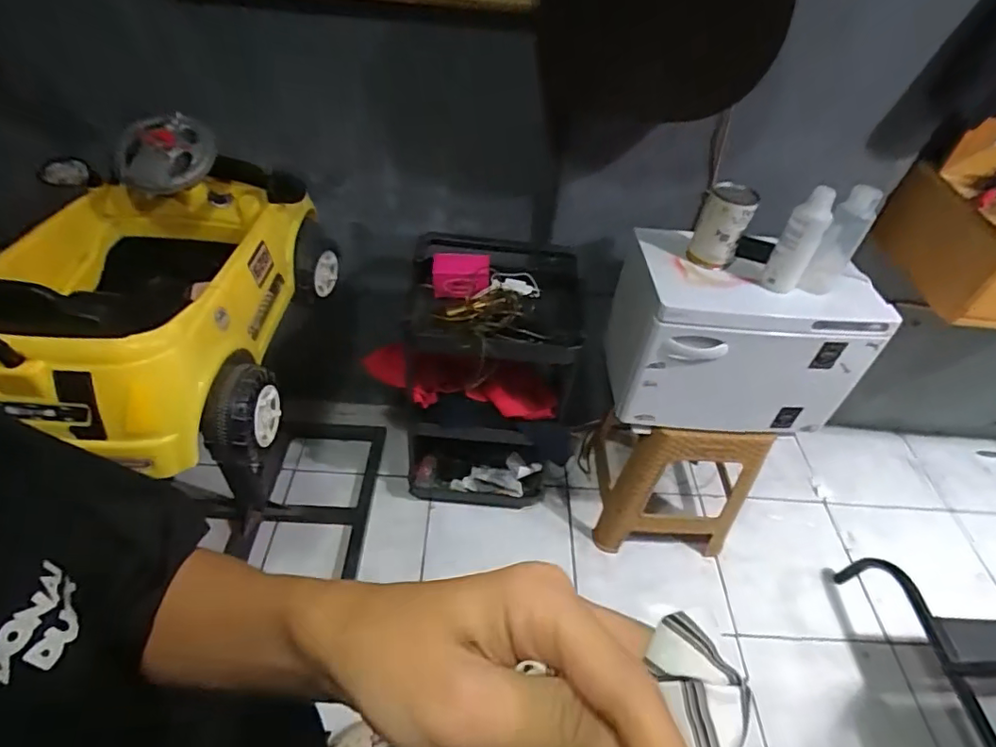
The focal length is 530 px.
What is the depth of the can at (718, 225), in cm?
104.1
